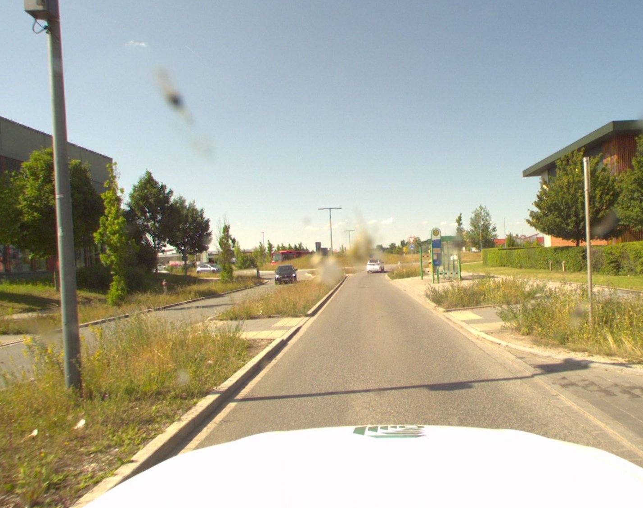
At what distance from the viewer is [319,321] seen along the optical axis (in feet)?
37.5

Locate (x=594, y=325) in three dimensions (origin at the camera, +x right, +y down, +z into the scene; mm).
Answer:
(4423, 1143, 6487)

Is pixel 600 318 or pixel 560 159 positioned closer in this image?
pixel 600 318

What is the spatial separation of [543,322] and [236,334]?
552 cm

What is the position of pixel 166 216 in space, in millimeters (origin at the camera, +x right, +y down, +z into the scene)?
(-12875, -3163, 39624)

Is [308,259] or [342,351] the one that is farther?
[308,259]

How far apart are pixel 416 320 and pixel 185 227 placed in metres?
37.6

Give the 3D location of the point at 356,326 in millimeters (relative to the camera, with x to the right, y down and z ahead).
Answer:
(881, 1689, 10205)

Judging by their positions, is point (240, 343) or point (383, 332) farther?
point (383, 332)

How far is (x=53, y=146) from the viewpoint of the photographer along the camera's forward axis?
5.02m

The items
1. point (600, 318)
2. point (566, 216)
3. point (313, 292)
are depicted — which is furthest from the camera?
point (566, 216)

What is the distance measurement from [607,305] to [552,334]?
1.14 m

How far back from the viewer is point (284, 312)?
508 inches

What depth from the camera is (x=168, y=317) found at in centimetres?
747

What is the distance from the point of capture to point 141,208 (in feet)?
123

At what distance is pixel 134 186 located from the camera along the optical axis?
3868 centimetres

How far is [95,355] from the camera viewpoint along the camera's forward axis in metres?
5.66

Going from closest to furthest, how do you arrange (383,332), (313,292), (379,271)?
(383,332) → (313,292) → (379,271)

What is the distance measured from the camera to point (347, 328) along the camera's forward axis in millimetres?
10221

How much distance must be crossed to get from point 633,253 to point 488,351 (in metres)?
14.7

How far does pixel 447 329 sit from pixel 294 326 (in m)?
3.66

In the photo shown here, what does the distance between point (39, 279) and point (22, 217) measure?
419 inches

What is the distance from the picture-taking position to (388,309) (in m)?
13.6
